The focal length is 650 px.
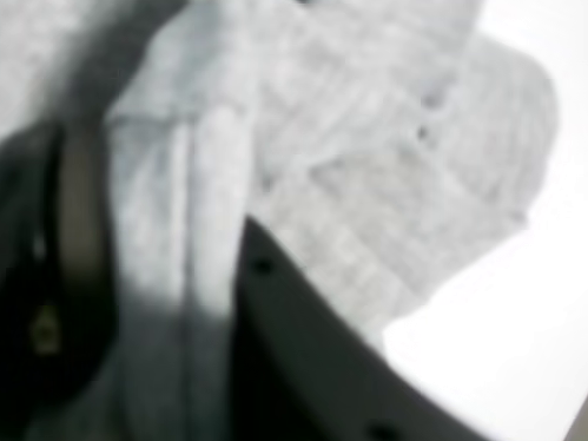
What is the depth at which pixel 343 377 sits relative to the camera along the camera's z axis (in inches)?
2.80

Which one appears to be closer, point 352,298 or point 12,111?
point 12,111

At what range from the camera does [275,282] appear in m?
0.087

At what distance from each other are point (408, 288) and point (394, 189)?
0.084ft

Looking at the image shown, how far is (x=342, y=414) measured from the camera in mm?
65

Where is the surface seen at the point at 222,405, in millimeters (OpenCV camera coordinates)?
(-10, 24, 86)

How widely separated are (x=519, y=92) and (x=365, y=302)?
0.213 ft

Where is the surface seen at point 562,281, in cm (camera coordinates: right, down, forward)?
(7.9, 1.8, 22.9)

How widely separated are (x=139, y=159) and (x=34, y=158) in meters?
0.029

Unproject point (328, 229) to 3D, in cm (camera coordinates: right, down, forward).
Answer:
(0.6, 0.2, 14.6)

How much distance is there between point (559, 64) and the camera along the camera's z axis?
18.9 cm

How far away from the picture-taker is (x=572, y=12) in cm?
18.4

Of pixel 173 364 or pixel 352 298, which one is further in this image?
pixel 352 298

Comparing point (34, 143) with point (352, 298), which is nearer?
point (34, 143)

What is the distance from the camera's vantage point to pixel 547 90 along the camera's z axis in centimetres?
18.7

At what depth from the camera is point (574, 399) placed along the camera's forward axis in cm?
26.2

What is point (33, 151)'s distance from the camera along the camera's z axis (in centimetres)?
10.2

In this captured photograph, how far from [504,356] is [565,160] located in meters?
0.064

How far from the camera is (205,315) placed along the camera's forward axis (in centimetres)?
8.4

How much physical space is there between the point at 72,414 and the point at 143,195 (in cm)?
3.6
